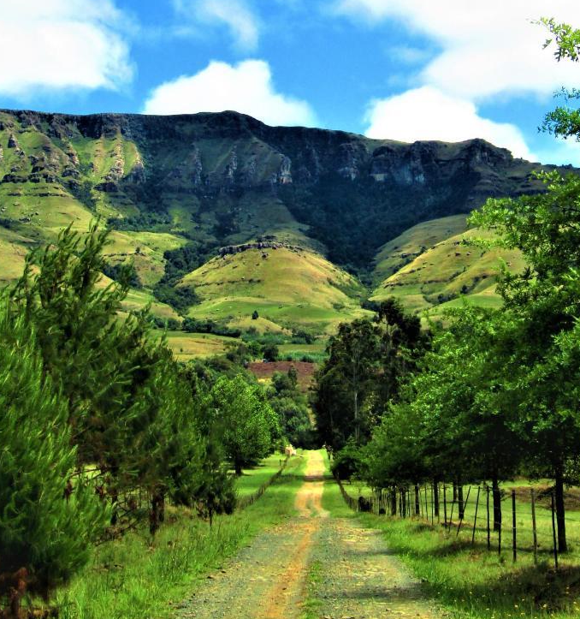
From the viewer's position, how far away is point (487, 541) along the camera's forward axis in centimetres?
2932

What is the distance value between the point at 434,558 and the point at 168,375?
1681cm

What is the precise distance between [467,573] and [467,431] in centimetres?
429

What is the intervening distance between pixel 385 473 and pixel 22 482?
37101 mm

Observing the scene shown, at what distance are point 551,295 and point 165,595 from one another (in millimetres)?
12338

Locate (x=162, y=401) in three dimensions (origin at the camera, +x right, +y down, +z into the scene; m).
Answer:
(-5.75, 4.14, 32.33)

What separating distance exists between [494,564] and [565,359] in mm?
11722

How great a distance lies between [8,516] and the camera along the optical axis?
13.0 m

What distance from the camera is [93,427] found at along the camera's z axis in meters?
23.3

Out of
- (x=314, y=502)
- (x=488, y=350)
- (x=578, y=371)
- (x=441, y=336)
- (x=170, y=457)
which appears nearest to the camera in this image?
(x=578, y=371)

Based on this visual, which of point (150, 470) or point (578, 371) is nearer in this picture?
point (578, 371)

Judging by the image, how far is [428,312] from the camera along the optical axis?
26.9 m

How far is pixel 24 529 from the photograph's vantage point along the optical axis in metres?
13.0

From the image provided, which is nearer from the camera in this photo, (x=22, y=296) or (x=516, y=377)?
(x=516, y=377)

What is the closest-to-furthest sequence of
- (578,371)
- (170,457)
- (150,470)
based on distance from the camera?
(578,371)
(150,470)
(170,457)

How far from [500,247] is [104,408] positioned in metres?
13.7

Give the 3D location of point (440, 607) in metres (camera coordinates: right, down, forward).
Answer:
(3.58, 7.05, 17.06)

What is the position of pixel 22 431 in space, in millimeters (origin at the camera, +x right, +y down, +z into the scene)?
(-4896, 2236, 13127)

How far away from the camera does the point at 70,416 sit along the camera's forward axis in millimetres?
20869

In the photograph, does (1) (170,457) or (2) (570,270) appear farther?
(1) (170,457)

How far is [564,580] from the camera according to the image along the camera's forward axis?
17593 millimetres

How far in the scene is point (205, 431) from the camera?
184ft

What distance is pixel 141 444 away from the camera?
29.9m
